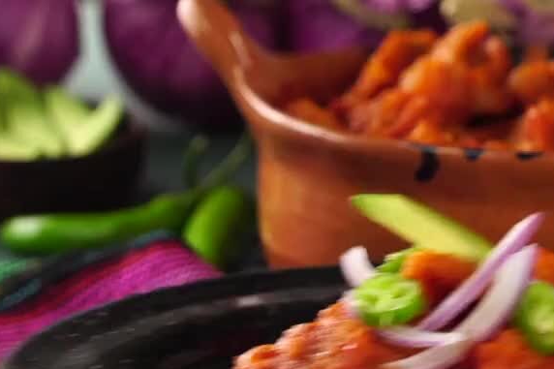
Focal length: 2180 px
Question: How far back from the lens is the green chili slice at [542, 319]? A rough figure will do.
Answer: 0.50 metres.

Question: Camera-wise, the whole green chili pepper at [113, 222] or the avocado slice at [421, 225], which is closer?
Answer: The avocado slice.

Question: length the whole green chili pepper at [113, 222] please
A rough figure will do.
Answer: 0.09 metres.

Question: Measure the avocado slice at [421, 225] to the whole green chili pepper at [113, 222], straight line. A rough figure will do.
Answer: 0.29 metres.

